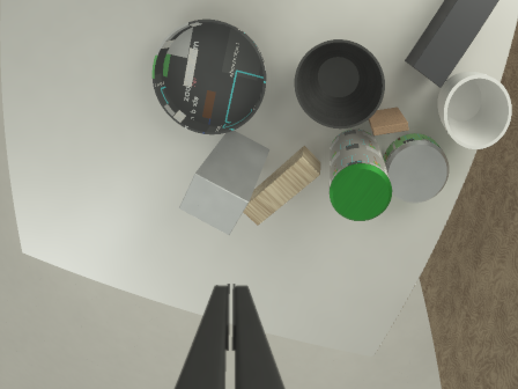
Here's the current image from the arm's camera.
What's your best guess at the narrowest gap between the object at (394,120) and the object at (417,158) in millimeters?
28
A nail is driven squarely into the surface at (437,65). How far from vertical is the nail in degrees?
0
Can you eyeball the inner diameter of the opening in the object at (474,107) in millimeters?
78
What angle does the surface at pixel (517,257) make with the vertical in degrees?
0
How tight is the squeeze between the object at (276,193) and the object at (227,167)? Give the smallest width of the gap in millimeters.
13
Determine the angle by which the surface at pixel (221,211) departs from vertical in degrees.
90
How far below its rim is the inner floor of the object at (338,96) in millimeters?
49
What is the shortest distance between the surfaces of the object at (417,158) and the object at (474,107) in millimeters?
23
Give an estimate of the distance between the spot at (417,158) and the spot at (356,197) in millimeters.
120
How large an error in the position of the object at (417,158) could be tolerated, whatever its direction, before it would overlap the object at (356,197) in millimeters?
5
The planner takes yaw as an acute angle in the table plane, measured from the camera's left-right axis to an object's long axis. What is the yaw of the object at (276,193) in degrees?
46
